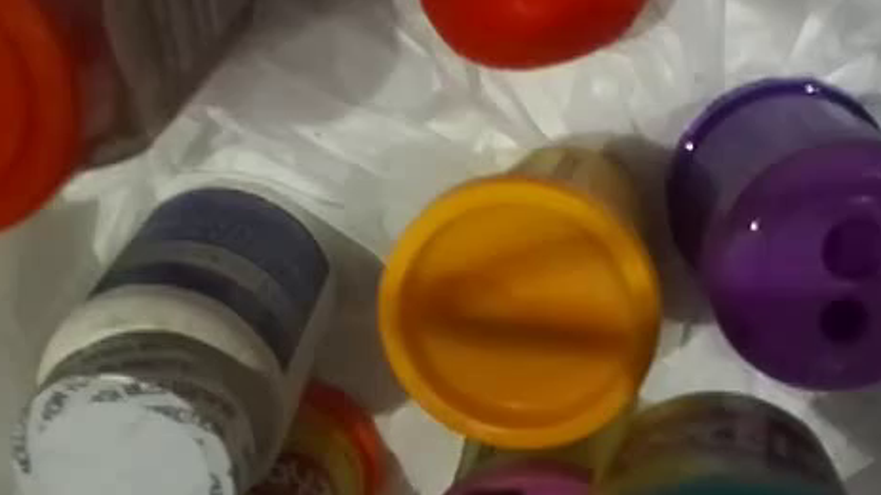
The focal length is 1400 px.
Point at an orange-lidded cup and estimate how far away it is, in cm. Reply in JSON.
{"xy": [520, 284], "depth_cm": 24.6}
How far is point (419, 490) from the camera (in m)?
0.333
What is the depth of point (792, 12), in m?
0.266
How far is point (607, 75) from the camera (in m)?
0.278
